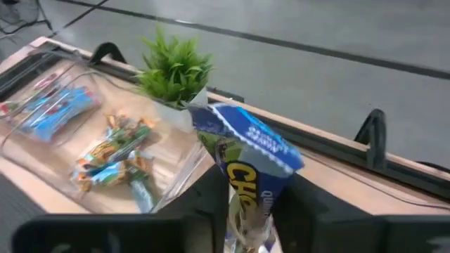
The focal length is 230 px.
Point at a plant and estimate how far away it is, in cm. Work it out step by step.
Pixel: (174, 77)
Endpoints: (159, 100), (181, 40)
Span in pixels = sqrt((181 - 159)^2 + (100 - 40)^2) = 64 px
Physical span ≈ 9.2 cm
Distance = focal length * physical span / span in pixels = 230 * 9.2 / 64 = 33.1 cm
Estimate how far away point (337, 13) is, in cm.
210.0
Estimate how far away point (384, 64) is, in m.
1.60
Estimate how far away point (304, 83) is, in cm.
162.1
